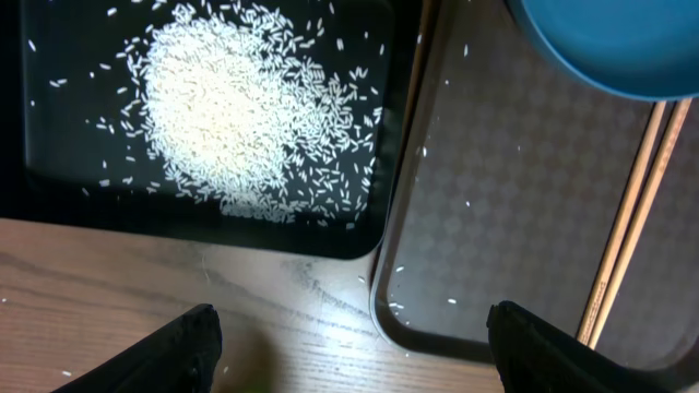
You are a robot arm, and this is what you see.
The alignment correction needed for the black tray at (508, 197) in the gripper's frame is 0.12 m right and 0.05 m down.
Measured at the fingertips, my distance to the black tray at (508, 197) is 0.21 m.
